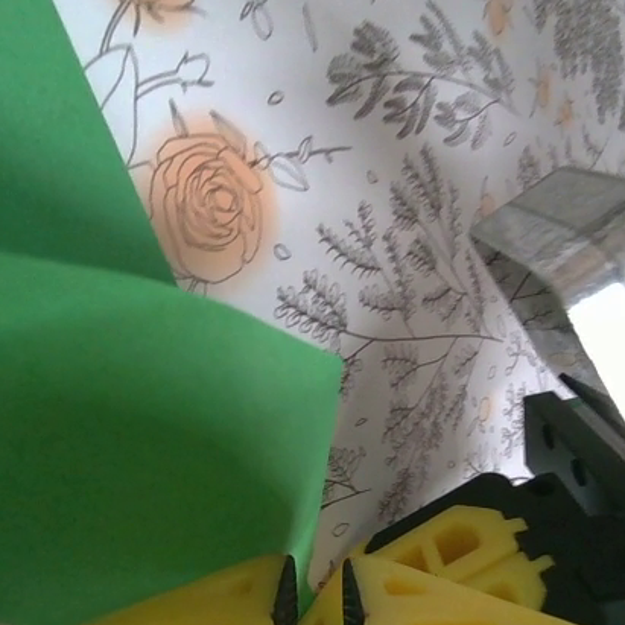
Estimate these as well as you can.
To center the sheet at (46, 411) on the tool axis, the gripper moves 4 cm to the left and 3 cm up.
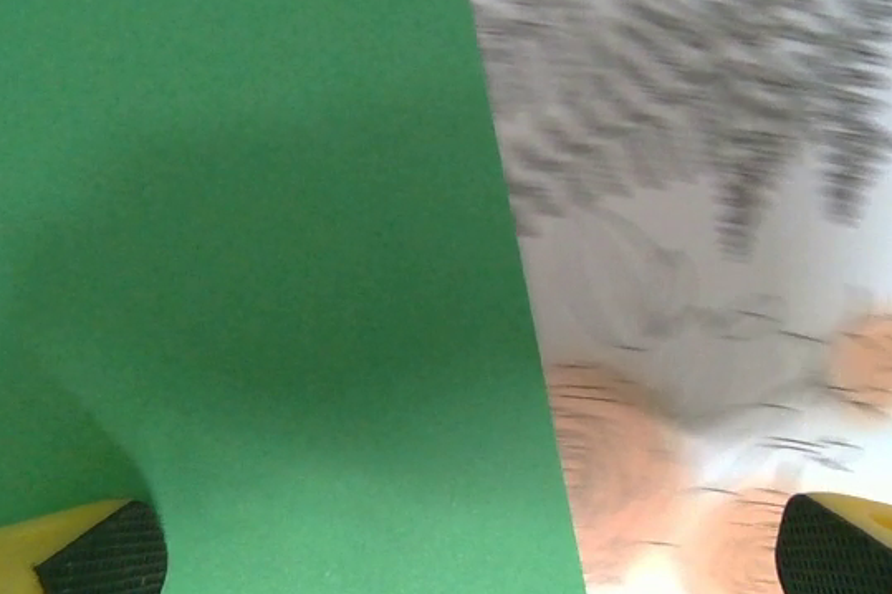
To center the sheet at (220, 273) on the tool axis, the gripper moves 3 cm to the left and 3 cm up.
